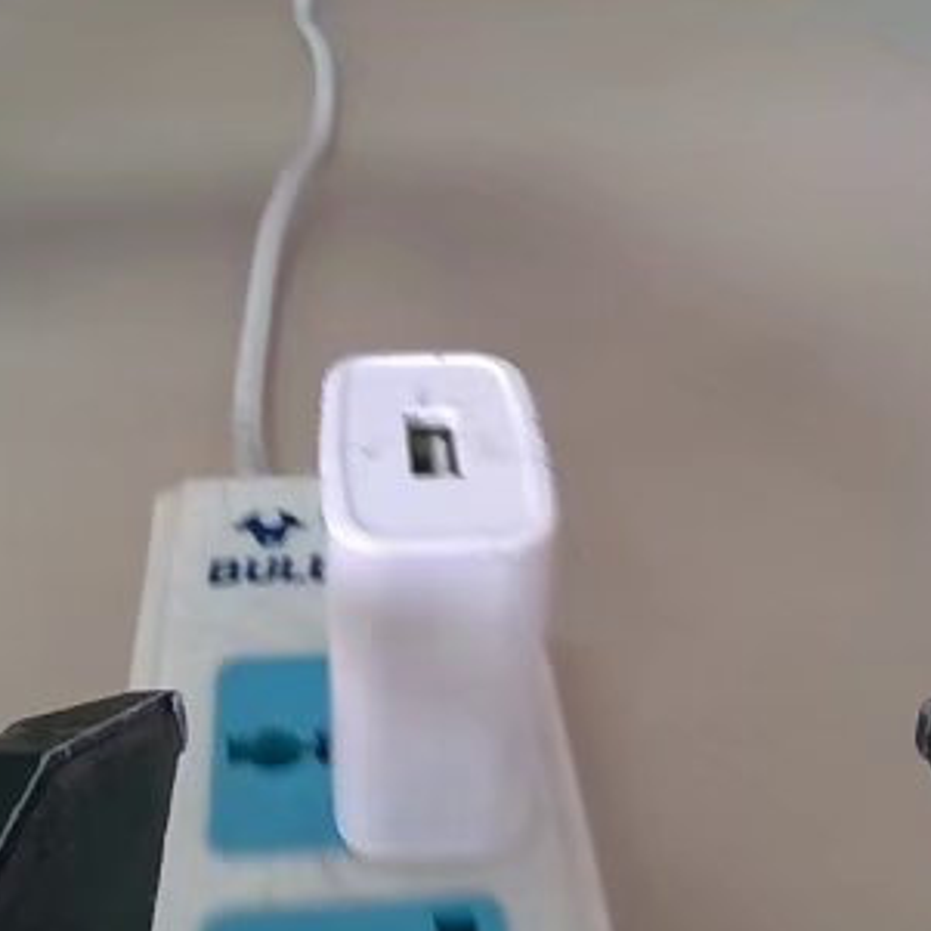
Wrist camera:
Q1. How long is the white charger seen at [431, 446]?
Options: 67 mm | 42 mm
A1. 67 mm

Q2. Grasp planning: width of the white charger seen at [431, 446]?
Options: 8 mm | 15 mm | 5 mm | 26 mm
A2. 26 mm

